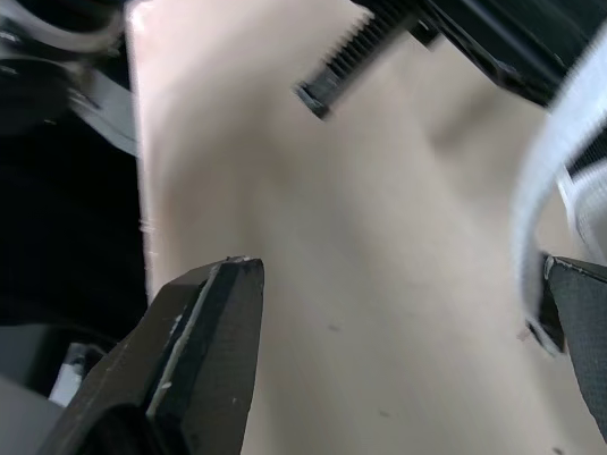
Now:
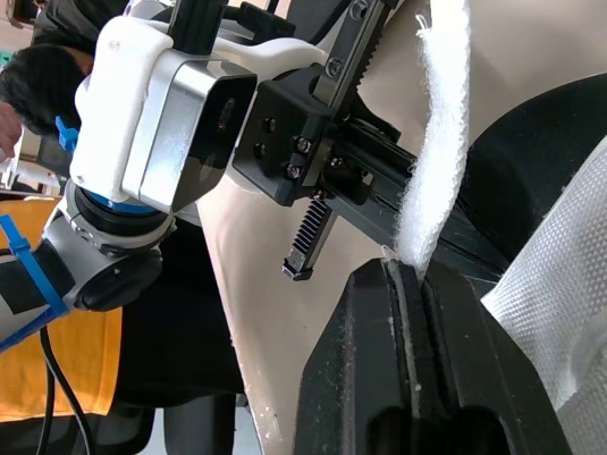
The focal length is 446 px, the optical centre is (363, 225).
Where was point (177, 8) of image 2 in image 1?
out of view
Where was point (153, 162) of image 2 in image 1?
out of view
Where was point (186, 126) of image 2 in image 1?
out of view
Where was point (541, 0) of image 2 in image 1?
out of view
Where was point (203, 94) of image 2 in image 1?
out of view
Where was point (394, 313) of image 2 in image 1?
on the gripper
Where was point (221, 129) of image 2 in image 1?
out of view
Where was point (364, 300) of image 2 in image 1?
on the gripper
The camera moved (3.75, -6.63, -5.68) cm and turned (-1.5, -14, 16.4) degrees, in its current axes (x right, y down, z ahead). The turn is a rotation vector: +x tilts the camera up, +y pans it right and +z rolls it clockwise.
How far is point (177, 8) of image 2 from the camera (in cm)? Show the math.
Match in image 1: out of view, so can't triangulate
Depth ≈ 11.1 cm
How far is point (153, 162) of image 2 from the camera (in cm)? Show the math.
Match in image 1: out of view, so can't triangulate
Depth ≈ 11.3 cm
